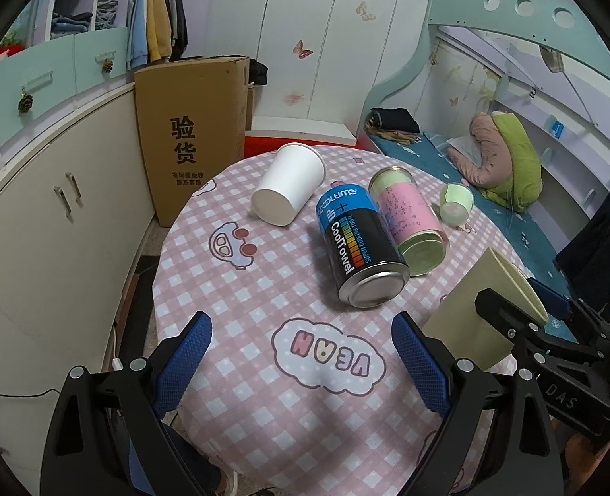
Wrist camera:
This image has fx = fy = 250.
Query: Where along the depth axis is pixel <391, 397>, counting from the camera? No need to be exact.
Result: ~16 centimeters
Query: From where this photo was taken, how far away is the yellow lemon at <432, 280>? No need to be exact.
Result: I can't tell, because I don't see any yellow lemon.
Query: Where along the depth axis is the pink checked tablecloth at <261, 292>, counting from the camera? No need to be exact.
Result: ~22 centimeters
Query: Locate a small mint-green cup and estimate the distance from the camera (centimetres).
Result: <456, 201>, 31 centimeters
